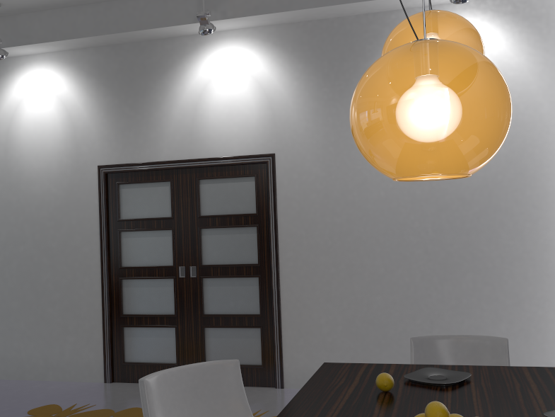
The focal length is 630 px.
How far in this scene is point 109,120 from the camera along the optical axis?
5.99 meters

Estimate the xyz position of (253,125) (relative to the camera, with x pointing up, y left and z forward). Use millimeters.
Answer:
(738, 214, 5595)

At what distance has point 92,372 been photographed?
600 centimetres

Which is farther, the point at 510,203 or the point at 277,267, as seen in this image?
the point at 277,267

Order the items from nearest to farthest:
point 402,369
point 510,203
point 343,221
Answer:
point 402,369
point 510,203
point 343,221

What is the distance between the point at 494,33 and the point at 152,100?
3065 mm

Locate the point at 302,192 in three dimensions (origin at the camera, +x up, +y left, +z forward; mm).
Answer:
(136, -217, 5471)

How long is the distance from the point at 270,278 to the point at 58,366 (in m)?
2.31

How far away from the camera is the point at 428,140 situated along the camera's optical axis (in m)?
1.27

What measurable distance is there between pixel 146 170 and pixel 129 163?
0.64 feet

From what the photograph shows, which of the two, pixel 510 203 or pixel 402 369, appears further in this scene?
pixel 510 203

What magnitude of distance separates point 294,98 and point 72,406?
10.5 ft

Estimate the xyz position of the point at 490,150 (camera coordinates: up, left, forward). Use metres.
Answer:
(0.12, -0.45, 1.32)

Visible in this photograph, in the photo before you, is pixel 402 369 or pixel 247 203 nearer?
pixel 402 369

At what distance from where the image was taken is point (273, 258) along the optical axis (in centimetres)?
552

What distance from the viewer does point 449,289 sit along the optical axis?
16.8 feet

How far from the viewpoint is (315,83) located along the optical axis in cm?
545

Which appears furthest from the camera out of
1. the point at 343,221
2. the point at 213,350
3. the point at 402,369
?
the point at 213,350

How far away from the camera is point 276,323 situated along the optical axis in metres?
5.51

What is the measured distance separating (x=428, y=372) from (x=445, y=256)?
2.65 m

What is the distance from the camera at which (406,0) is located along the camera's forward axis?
5052mm

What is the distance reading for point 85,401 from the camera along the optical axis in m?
5.33

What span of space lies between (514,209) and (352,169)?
1.35m
